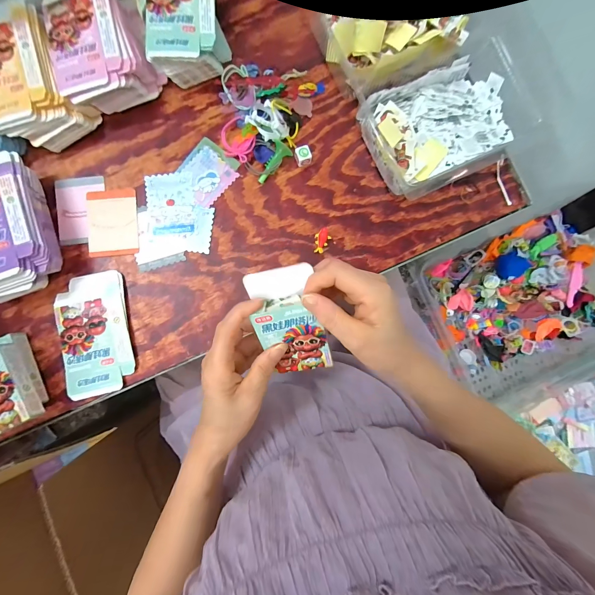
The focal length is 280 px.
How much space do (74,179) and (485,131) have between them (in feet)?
1.817

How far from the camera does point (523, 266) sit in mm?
626

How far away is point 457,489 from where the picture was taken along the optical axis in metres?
0.205

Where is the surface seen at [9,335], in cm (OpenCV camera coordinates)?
(-34.9, 4.6, 33.6)

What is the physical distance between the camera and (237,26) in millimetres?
395

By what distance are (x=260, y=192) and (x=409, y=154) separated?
0.659 ft

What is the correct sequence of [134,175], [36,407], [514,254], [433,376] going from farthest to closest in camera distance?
[514,254] → [134,175] → [36,407] → [433,376]

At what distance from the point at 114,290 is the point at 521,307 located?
2.682 feet

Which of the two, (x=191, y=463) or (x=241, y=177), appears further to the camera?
(x=241, y=177)

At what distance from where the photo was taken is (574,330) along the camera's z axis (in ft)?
2.148

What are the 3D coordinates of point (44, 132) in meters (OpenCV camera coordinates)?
(-0.314, -0.205, 0.345)

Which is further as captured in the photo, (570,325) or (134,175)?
(570,325)

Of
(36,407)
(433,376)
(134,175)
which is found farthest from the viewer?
(134,175)

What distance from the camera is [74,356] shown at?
1.148 feet

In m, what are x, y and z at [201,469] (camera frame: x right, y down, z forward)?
(-0.093, 0.166, 0.268)

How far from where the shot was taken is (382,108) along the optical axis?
359 millimetres

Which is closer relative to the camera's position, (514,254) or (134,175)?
(134,175)

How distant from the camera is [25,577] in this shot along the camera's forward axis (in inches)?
18.20

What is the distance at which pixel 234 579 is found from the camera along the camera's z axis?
7.17 inches

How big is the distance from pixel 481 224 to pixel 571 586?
376 millimetres

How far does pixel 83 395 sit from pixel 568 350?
3.361ft

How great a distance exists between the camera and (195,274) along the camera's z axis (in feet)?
1.216

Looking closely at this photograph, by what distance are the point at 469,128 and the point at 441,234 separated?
144mm
